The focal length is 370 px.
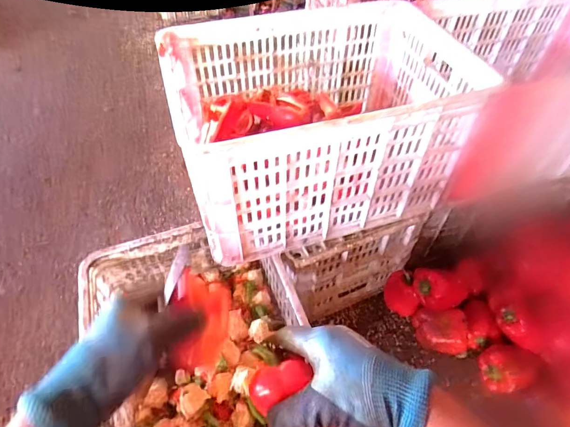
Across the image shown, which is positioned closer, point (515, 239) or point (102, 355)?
point (102, 355)

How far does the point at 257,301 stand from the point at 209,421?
22.7 cm

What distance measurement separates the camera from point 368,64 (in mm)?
849

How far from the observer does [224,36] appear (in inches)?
27.73

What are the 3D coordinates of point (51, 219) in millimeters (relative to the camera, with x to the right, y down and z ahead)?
(-674, 15, 1094)

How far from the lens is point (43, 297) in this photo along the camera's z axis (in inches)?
37.97

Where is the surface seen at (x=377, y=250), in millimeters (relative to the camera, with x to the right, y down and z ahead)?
(203, 81, 814)

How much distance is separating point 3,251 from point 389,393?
1.130 metres

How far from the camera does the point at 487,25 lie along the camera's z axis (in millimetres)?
871

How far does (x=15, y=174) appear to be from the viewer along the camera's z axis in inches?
48.05

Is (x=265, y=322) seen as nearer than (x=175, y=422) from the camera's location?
No

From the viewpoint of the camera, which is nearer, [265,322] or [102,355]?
[102,355]

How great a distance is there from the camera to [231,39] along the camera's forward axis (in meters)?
0.712

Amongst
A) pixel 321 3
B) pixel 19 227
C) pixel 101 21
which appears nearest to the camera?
pixel 19 227

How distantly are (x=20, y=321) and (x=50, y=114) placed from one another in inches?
32.96

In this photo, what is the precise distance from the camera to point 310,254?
72.4cm

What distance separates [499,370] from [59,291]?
106.1 cm

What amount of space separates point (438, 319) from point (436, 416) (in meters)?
0.586

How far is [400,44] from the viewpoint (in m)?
0.790

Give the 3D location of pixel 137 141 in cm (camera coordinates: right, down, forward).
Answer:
(-51.8, -25.4, 131.7)

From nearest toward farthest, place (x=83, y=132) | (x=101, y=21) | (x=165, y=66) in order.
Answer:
(x=165, y=66) → (x=83, y=132) → (x=101, y=21)

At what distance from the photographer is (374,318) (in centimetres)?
93.3

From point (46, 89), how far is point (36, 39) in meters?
0.520
